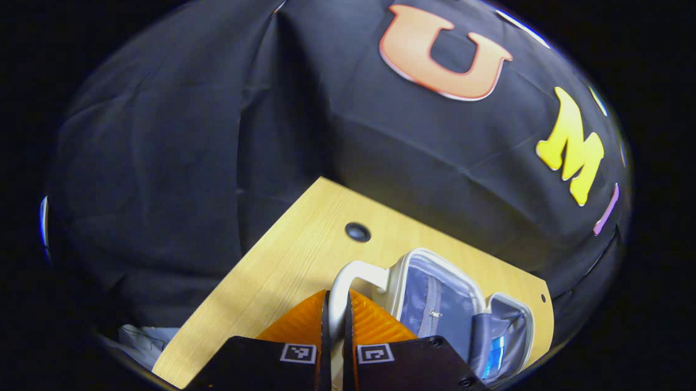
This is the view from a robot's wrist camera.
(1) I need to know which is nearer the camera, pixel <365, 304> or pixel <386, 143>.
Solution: The nearer one is pixel <365, 304>.
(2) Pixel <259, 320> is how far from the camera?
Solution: Somewhere near 163 mm.
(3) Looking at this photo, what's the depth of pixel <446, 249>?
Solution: It's about 426 mm away.
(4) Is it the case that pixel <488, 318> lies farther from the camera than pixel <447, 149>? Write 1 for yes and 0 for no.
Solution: 0
